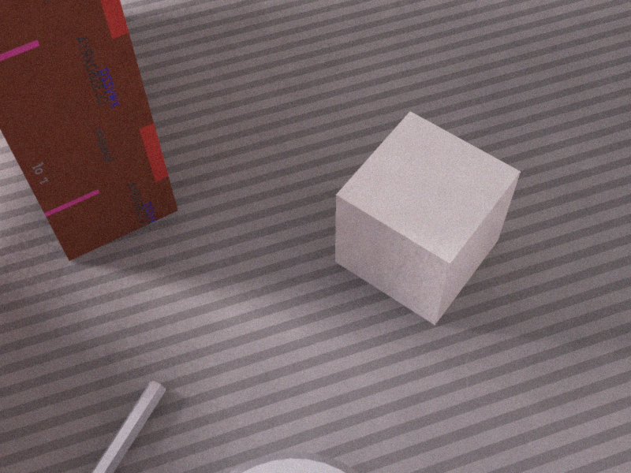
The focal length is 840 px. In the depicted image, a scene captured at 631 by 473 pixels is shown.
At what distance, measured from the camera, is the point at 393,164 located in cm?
37.3

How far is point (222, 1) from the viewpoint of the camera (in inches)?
20.10

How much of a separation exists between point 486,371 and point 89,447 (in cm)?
17.9

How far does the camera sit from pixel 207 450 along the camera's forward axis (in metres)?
0.36

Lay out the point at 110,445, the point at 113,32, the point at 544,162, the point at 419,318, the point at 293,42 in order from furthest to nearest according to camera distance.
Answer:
the point at 293,42 > the point at 544,162 > the point at 419,318 > the point at 110,445 > the point at 113,32

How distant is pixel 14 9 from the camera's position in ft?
0.95

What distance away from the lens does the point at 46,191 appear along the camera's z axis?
369 mm

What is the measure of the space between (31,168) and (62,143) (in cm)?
1.7

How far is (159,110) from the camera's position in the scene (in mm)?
466

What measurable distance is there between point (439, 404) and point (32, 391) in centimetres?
18.3

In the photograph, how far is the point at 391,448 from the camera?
36.5 centimetres

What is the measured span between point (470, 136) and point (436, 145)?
0.08m

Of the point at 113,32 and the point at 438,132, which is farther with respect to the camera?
the point at 438,132

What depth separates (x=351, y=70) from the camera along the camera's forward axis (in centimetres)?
48.0

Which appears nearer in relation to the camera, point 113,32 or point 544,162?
point 113,32

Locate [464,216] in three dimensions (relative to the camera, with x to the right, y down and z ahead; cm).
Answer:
(6.3, -0.9, 35.8)

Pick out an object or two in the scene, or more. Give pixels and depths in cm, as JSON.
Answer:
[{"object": "block", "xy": [422, 215], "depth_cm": 35.9}]

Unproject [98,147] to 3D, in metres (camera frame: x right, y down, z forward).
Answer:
(-0.094, -0.039, 0.364)
